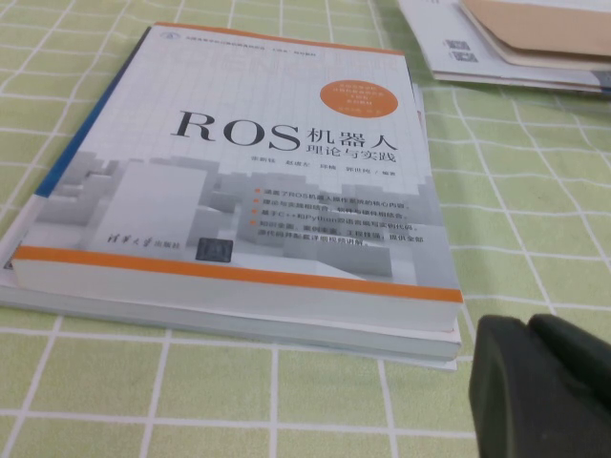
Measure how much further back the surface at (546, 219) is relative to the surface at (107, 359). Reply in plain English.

Roughly 89 millimetres.

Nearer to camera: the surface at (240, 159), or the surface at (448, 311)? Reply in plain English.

The surface at (448, 311) is in front.

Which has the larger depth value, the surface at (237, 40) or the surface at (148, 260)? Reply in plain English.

The farther one is the surface at (237, 40).

